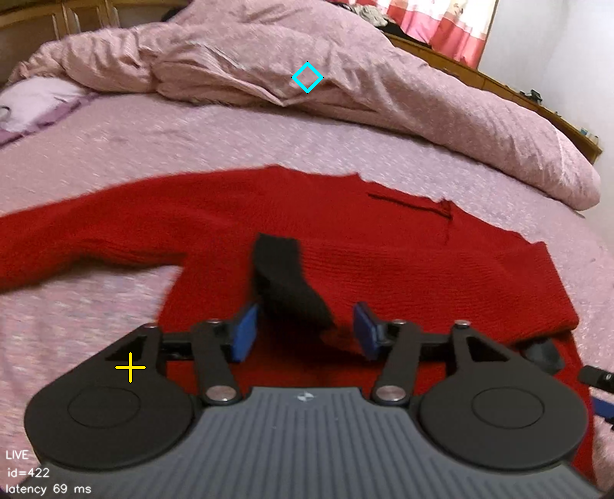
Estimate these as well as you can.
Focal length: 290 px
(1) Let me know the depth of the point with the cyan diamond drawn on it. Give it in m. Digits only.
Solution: 0.517
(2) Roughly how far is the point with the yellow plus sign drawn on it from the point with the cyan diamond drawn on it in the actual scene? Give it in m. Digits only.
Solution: 0.586
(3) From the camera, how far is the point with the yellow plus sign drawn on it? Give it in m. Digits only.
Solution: 0.061
